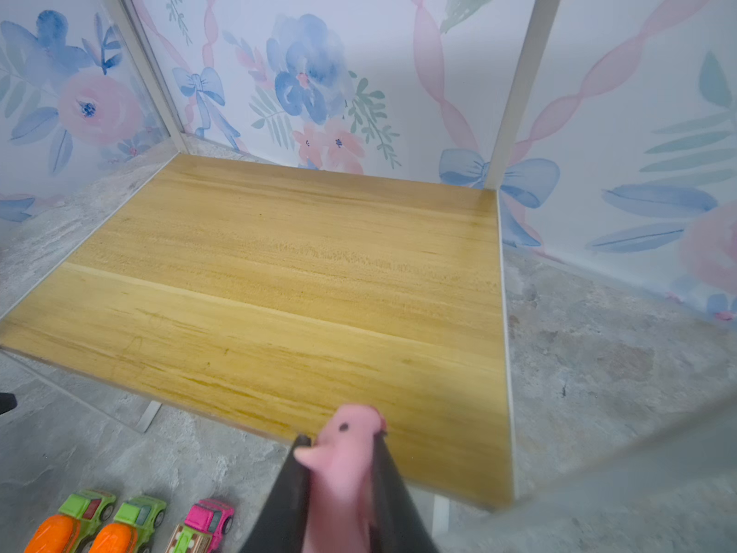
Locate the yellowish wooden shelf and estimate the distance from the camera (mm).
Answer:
(284, 296), 182 mm

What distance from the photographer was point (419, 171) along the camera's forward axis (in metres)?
0.47

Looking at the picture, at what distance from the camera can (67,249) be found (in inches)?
16.94

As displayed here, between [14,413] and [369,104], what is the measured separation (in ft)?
1.77

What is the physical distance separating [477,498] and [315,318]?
10.5cm

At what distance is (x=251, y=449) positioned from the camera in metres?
0.28

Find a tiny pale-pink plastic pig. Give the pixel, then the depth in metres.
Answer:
(347, 431), 0.086 metres

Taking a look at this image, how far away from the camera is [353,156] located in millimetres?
508

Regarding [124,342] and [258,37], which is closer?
[124,342]

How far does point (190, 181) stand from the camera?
25.6cm

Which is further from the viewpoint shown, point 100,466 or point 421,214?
point 100,466

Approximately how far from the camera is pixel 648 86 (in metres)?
0.31

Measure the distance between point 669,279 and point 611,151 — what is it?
0.559ft

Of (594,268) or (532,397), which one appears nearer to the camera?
(532,397)

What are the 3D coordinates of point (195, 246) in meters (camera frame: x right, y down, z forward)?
(-0.123, -0.020, 0.208)

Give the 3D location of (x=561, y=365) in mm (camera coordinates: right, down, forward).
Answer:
(196, 86, 340)

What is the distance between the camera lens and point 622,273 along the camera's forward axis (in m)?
0.42

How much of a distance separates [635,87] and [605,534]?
1.180 ft

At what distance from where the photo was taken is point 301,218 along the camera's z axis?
22.5 cm
